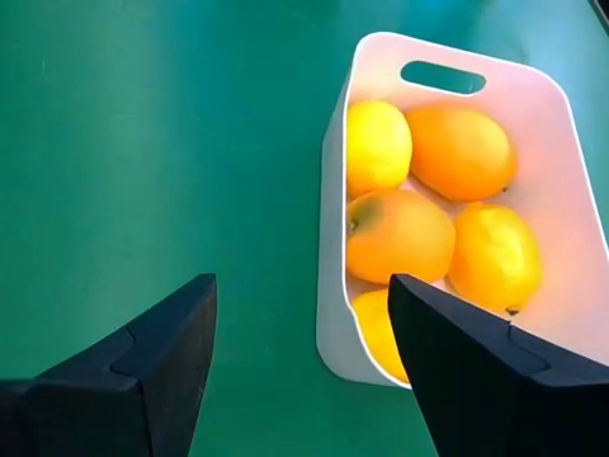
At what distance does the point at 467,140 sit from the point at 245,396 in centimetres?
20.1

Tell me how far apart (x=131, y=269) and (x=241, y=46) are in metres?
0.192

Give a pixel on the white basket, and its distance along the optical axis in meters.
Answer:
(588, 254), 0.252 meters

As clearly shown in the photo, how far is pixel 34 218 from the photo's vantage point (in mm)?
225

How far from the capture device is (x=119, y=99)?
10.60 inches

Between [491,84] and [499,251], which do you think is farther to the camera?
[491,84]

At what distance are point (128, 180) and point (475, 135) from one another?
0.217 meters

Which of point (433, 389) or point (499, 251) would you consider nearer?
point (433, 389)

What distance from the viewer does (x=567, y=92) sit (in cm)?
40.2

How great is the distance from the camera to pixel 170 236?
0.243 meters

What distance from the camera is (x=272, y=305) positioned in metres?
0.245

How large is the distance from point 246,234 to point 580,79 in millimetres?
373

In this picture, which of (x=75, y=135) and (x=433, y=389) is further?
(x=75, y=135)

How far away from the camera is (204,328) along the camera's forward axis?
3.33 inches

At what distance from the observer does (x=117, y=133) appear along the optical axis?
0.259 metres

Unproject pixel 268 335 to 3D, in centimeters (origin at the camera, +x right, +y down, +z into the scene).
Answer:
(-2.2, 6.2, 23.7)

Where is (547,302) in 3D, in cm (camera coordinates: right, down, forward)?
(13.9, 4.3, 24.5)

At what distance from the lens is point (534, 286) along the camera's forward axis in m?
0.244
